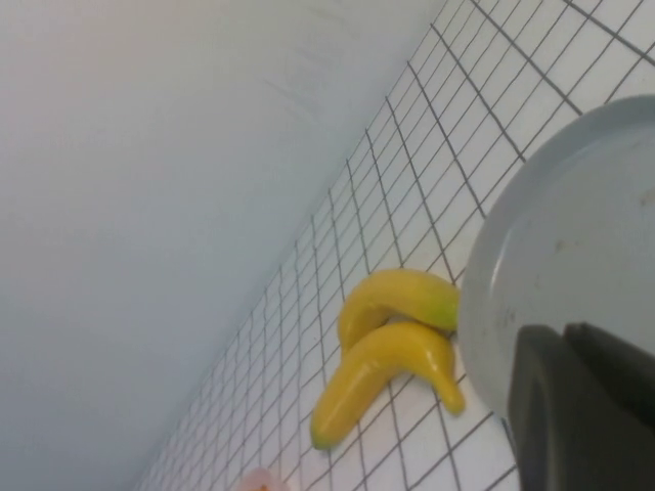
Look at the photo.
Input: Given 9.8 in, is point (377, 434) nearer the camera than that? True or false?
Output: false
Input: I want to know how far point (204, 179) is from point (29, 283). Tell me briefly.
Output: Straight line: 11.6 in.
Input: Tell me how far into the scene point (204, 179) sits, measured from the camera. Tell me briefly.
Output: 31.4 in, roughly.
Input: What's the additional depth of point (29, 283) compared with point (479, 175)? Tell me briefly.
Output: Close to 14.4 in.
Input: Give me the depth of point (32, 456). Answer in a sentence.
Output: It's about 42.2 in away.
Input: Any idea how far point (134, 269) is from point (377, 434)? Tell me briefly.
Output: Approximately 19.9 in.
